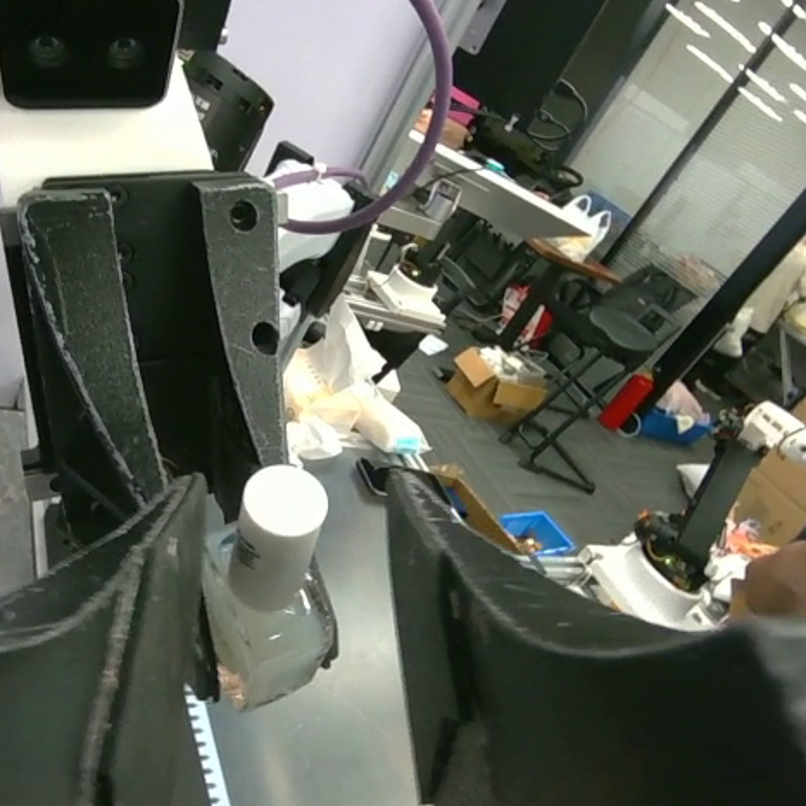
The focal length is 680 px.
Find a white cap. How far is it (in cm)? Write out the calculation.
Position in the image: (283, 510)
Opposite edges: (239, 526), (313, 550)
Size in the image = √((313 − 239)² + (550 − 526)²) = 78 px
Physical size ≈ 1.4 cm
Depth = focal length × physical size ÷ size in the image = 680 × 1.4 ÷ 78 = 12.2 cm
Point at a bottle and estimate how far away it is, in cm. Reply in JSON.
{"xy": [271, 627], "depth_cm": 14.0}
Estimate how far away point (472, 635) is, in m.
0.07
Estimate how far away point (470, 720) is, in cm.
7.6
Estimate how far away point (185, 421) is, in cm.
20.0
